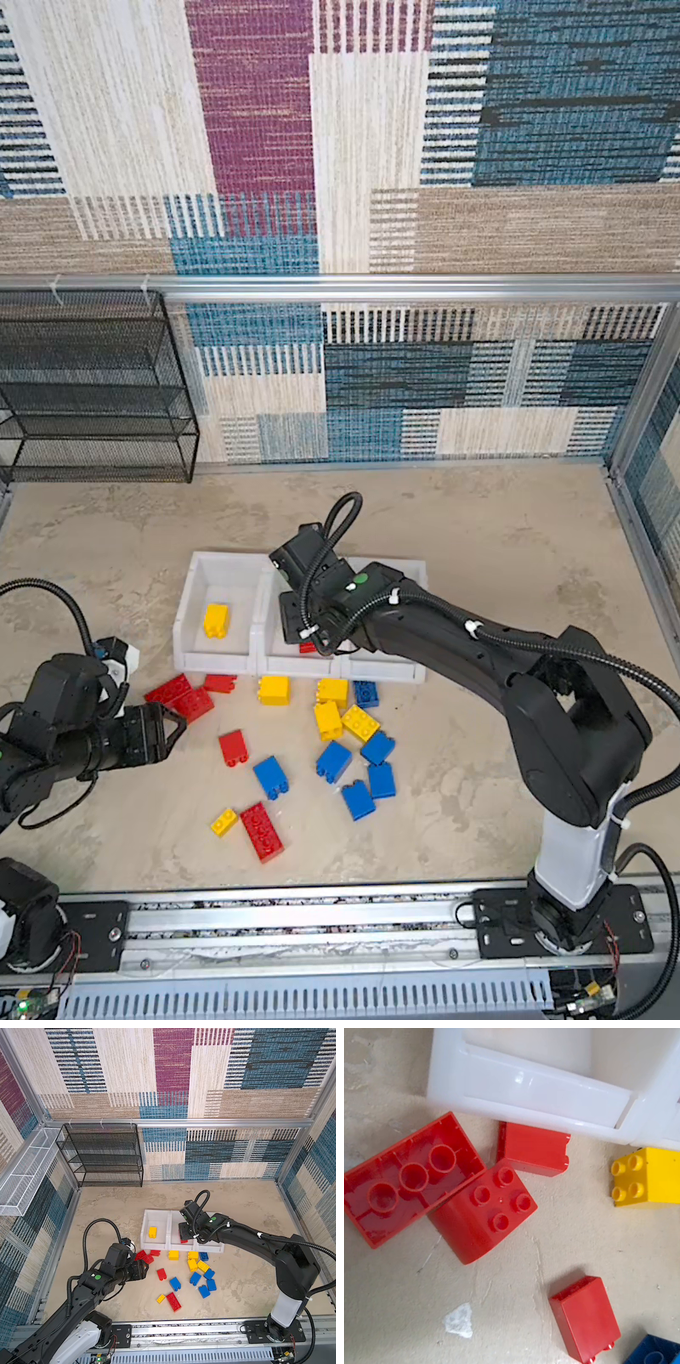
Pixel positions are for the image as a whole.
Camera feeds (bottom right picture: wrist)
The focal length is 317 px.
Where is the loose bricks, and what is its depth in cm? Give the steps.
Pixel: (584, 1318)
Edge pixels: (560, 1330), (612, 1311)
Size in the image = sqrt((612 - 560)^2 + (1330 - 1311)^2) = 55 px
True size ≈ 3.4 cm
Depth = focal length * true size / size in the image = 317 * 3.4 / 55 = 19.6 cm
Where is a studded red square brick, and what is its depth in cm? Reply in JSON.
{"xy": [483, 1209], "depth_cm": 16.1}
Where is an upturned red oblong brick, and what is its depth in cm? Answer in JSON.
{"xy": [402, 1180], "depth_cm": 14.5}
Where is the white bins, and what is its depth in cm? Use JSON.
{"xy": [535, 1087], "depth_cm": 15.2}
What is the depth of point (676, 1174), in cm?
19.9
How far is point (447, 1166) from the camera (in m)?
0.155
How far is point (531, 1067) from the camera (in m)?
0.147
